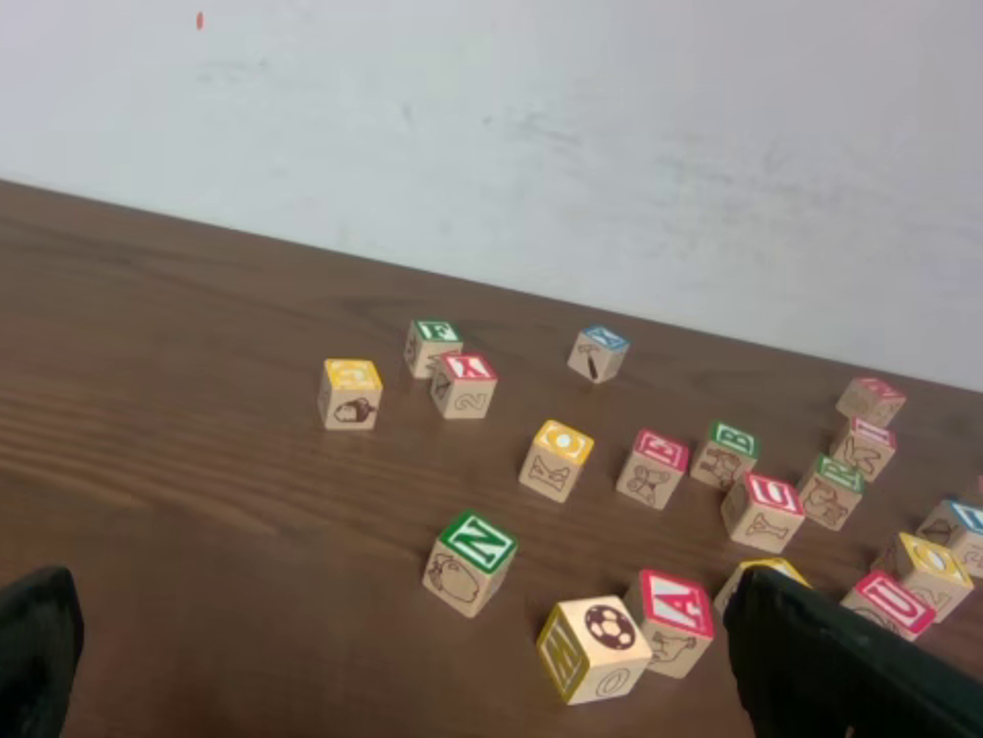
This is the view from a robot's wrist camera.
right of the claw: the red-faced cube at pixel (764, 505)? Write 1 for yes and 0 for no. 1
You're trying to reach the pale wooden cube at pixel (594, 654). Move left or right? right
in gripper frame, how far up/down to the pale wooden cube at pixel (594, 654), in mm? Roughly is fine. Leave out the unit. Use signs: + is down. 141
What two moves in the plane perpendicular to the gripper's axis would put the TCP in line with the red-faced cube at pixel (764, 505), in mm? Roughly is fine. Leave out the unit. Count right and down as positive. (202, 155)
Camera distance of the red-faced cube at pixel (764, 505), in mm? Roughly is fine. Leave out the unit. 365
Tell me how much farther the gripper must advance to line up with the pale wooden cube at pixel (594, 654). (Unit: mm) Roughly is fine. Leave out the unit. 112
